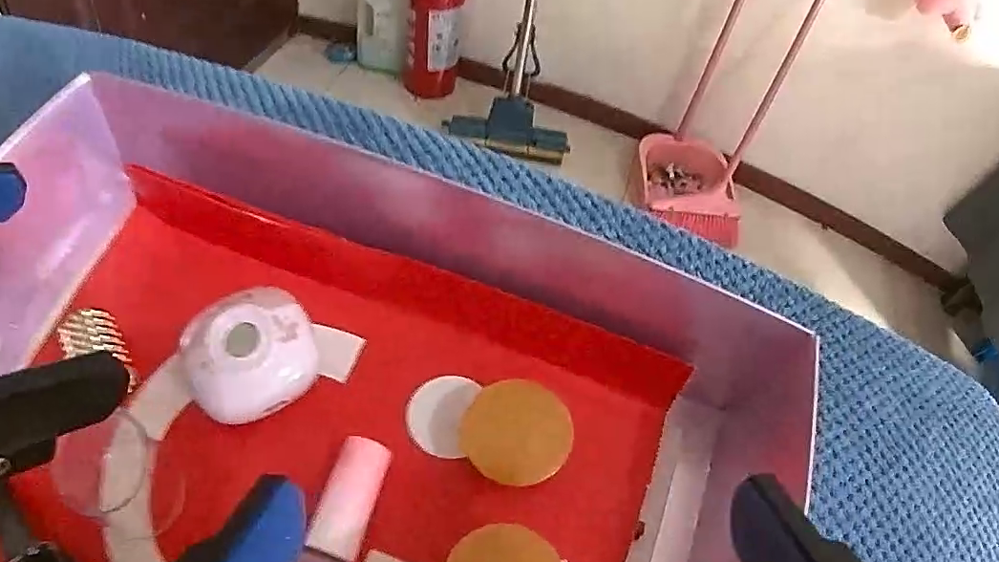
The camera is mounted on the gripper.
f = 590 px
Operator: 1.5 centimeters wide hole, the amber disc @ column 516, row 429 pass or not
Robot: no
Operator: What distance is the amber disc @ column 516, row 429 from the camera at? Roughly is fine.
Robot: approximately 20 centimeters
